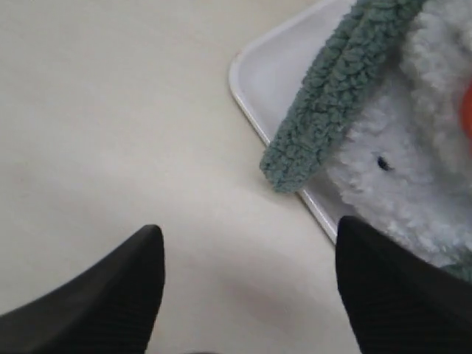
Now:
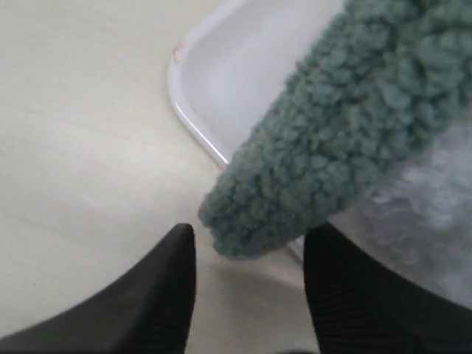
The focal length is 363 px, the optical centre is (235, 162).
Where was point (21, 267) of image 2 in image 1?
[126, 168]
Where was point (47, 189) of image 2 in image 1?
[147, 125]
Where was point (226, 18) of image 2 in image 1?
[270, 38]
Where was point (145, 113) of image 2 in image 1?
[212, 89]
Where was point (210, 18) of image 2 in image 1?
[261, 36]
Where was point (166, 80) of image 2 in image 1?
[227, 71]
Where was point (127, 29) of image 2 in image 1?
[208, 37]
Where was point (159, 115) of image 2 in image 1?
[220, 91]
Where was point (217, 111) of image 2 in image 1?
[256, 94]
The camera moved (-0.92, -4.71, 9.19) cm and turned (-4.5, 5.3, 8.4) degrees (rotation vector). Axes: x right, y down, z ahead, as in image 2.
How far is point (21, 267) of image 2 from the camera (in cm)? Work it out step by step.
In image 1: (126, 168)
Lens distortion: small
Without the rotation = (126, 168) rotated by (4.5, -5.3, -8.4) degrees = (88, 158)
Shift in y = 158 - 267 = -109 px
Pixels from centre = 158 - 162 = -4 px
Depth = (focal length * move down - pixels from centre * move ahead) / shift = (363 * (-4.71) - (-4) * 9.19) / (-109) = (-1709.73 - (-36.76)) / (-109) = -1672.97 / (-109) = 15.3 cm
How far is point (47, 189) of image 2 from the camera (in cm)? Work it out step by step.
In image 1: (147, 125)
Lens distortion: small
Without the rotation = (147, 125) rotated by (4.5, -5.3, -8.4) degrees = (103, 111)
Shift in y = 111 - 189 = -78 px
Pixels from centre = 111 - 162 = -51 px
Depth = (focal length * move down - pixels from centre * move ahead) / shift = (363 * (-4.71) - (-51) * 9.19) / (-78) = (-1709.73 - (-468.69)) / (-78) = -1241.04 / (-78) = 15.9 cm
